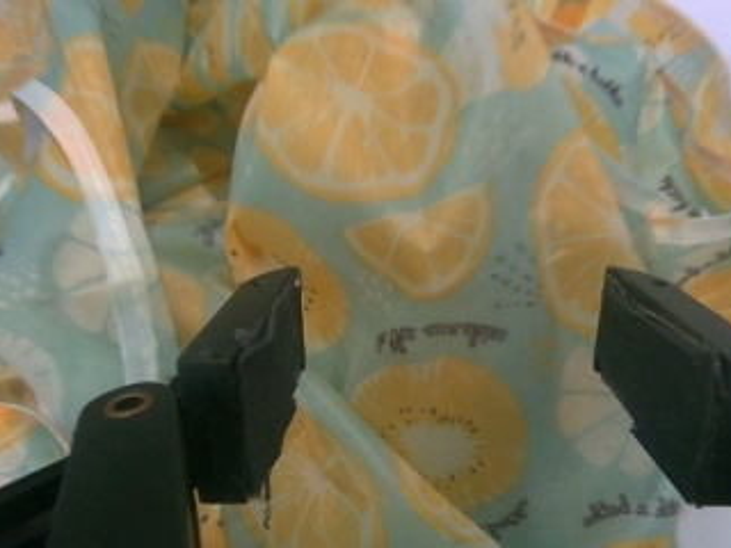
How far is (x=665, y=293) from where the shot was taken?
3.21 inches

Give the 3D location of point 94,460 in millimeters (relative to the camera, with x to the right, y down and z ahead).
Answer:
(-29, 20, 56)

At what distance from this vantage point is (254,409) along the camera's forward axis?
70 mm

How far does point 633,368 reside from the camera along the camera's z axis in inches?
3.22

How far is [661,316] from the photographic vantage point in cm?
7.7

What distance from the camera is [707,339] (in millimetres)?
67

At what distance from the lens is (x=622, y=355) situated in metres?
0.085

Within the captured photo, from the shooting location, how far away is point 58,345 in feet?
0.365

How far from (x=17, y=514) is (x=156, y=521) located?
23 mm

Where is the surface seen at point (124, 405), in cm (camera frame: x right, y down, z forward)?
(-3.1, 1.7, 6.6)

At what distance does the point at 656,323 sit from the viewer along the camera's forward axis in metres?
0.077

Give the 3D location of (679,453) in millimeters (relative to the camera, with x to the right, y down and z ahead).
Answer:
(47, 27, 70)

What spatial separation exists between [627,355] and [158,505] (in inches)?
2.94

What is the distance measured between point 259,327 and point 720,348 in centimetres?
6.6

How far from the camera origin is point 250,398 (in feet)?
0.226
